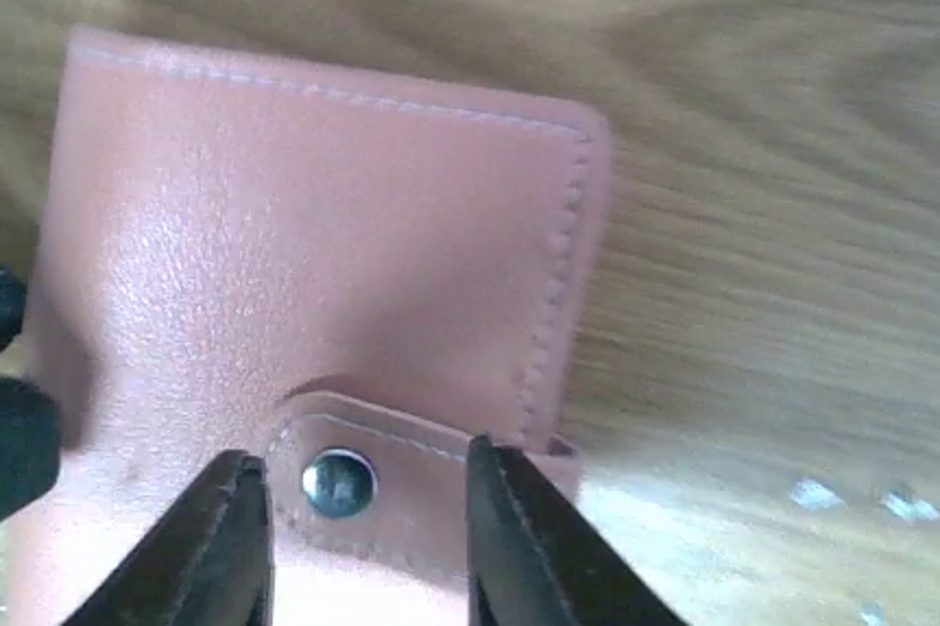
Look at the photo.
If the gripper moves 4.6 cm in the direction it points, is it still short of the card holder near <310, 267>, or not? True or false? false
